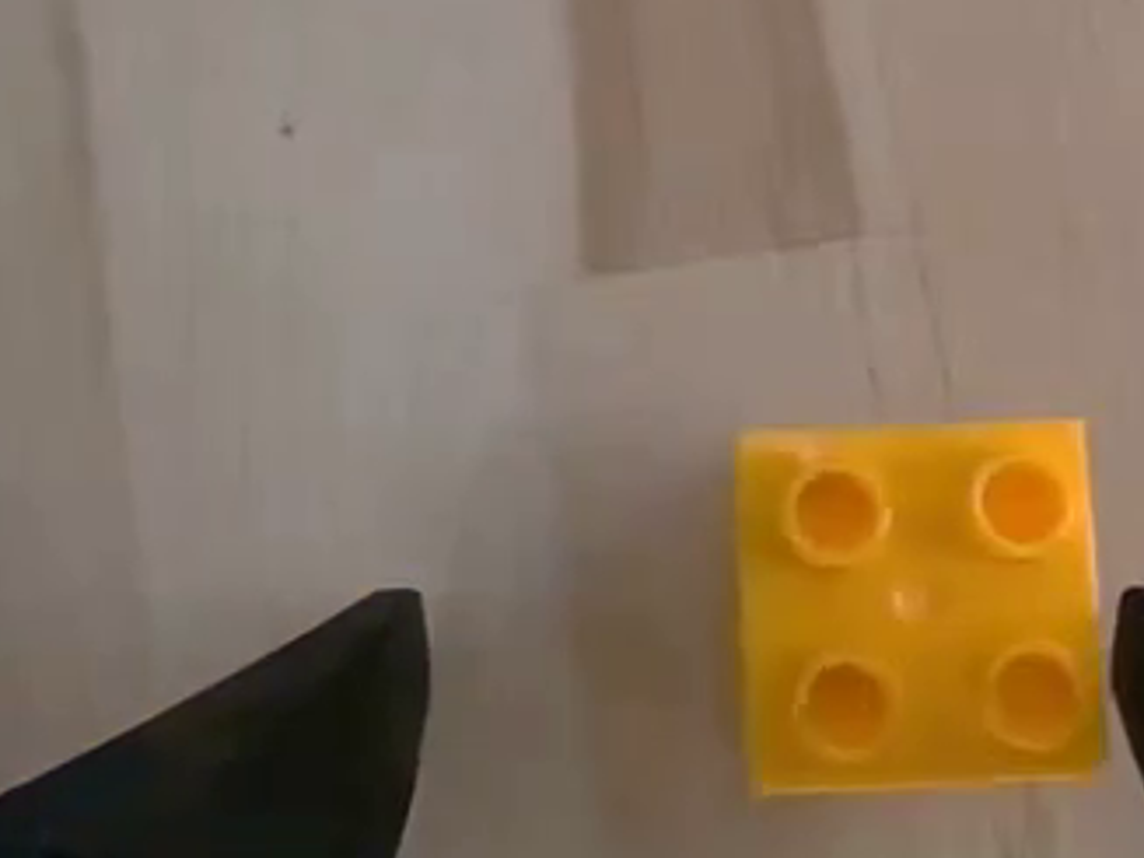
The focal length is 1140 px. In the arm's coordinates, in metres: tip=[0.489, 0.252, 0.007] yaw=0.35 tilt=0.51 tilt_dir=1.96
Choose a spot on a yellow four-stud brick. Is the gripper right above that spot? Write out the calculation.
Yellow four-stud brick: at (914, 611)
Going straight down, the gripper lands at: (788, 631)
Error right in the picture ≈ 0.010 m
Error up in the picture ≈ 0.002 m
Picture right, in the arm's axes = (cos(yaw), sin(yaw)) = (cos(0.35), sin(0.35)) = (0.939, 0.343)
Picture up, in the arm's axes = (-sin(yaw), cos(yaw)) = (-0.343, 0.939)
Move = error right × picture right + error up × picture up = 0.010 × (0.939, 0.343) + 0.002 × (-0.343, 0.939) = (0.009, 0.005) m
Goal = tip + move = (0.489, 0.252) + (0.009, 0.005) = (0.498, 0.257) m
Distance to move = √(0.009² + 0.005²) = 0.010 m
Lined up (within 0.02 m)? 0.010 < 0.02, so yes
